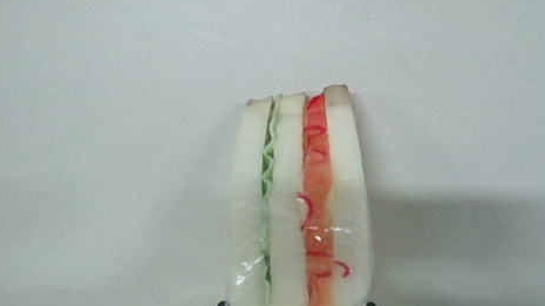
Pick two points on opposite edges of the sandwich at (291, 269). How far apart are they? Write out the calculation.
True size ≈ 4.7 cm
Edges: (230, 266), (372, 274)
Size in the image = √((372 − 230)² + (274 − 266)²) = 142 px
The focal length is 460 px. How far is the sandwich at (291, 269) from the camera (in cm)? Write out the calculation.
Distance from the camera = focal length × true size ÷ size in the image = 460 × 4.7 ÷ 142 = 15.2 cm
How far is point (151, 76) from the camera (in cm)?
20.8
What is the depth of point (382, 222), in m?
0.217
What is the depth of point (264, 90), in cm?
20.9
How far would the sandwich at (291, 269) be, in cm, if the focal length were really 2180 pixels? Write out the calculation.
Distance from the camera = focal length × true size ÷ size in the image = 2180 × 4.7 ÷ 142 = 72.2 cm
